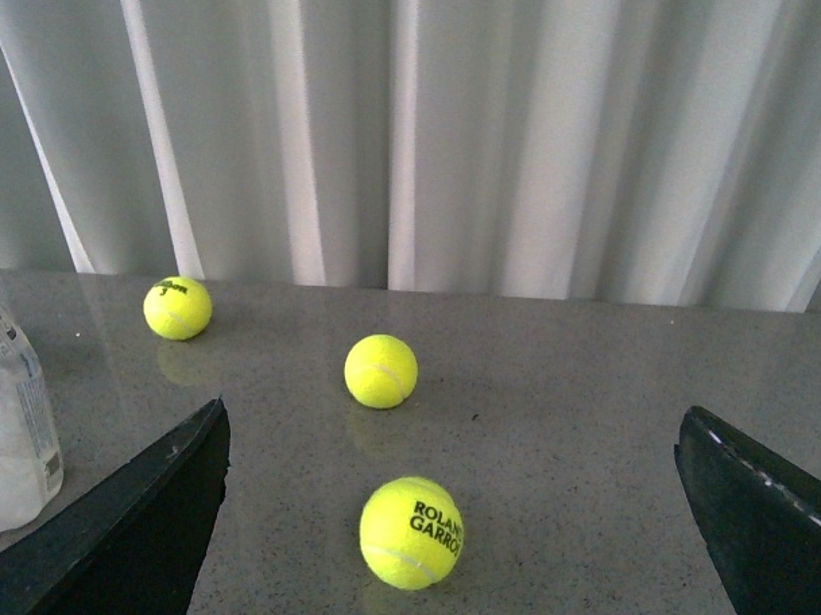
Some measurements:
<question>Are my fingertips within 11 cm of the tennis ball near (410, 530)? Answer yes or no.</question>
<answer>no</answer>
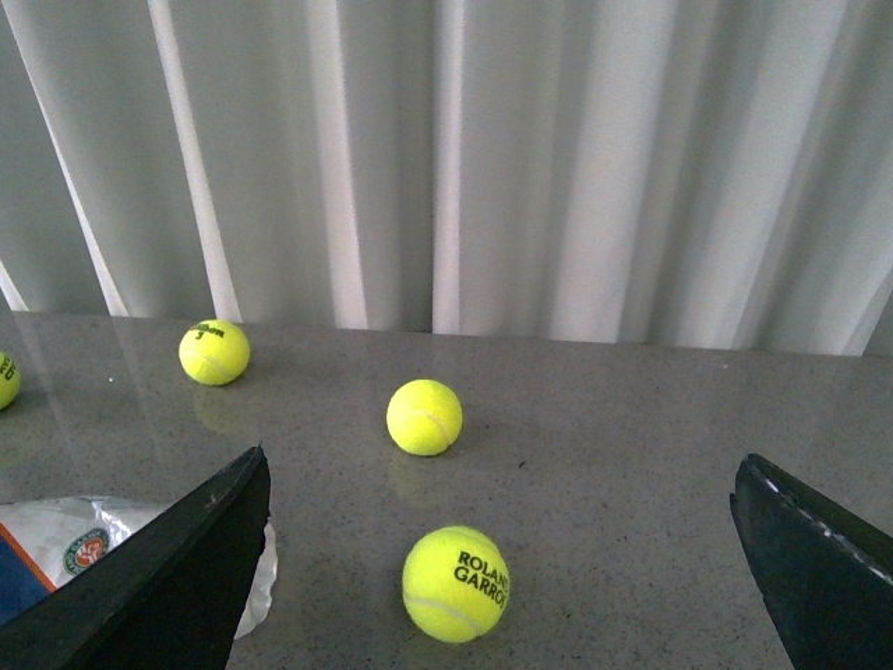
<question>Are my fingertips within 10 cm of the tennis ball near (454, 571)? Answer yes or no.</question>
<answer>no</answer>
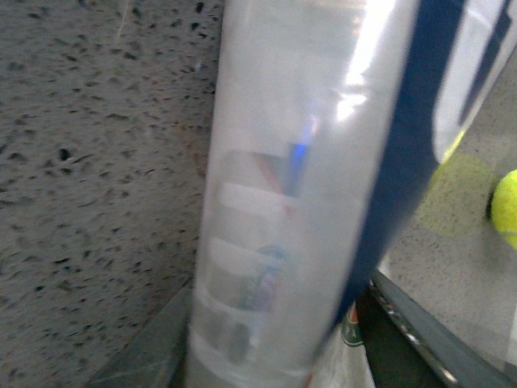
<question>Are my fingertips within 30 cm of the tennis ball near (515, 197)? Answer yes or no.</question>
<answer>yes</answer>
